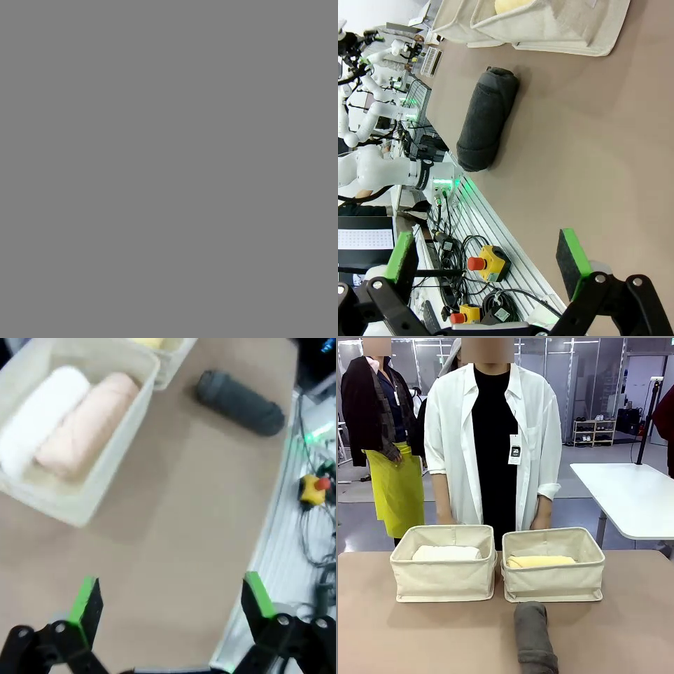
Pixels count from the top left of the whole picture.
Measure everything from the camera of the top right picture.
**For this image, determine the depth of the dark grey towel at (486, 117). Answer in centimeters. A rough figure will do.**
Its depth is about 47 centimeters.

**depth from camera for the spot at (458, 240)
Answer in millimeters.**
It's roughly 925 millimeters from the lens.

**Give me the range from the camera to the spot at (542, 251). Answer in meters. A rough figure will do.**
That's 0.36 meters.

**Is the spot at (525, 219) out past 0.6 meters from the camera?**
No

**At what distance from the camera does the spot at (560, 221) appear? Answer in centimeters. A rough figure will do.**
Depth: 35 centimeters.

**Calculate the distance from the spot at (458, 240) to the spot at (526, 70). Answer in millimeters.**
About 684 millimeters.

